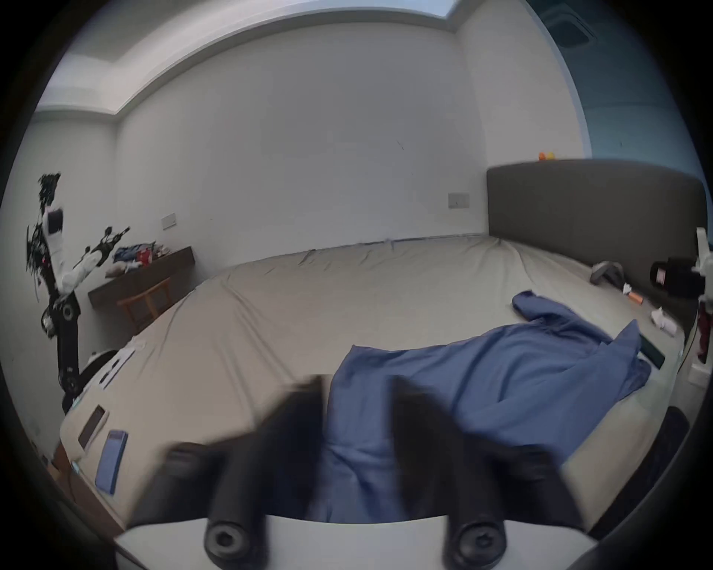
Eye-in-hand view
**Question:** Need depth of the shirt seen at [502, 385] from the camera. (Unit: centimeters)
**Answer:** 25.9 centimeters from the camera.

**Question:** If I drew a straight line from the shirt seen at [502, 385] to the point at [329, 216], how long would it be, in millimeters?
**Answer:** That's roughly 1271 millimeters.

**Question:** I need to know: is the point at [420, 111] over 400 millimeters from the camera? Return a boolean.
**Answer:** True

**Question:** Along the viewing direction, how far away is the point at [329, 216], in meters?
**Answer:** Roughly 1.301 meters.

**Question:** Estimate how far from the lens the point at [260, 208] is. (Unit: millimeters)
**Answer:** It's about 1241 millimeters away.

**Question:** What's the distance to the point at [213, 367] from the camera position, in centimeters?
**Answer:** It's roughly 39.0 centimeters from the lens.

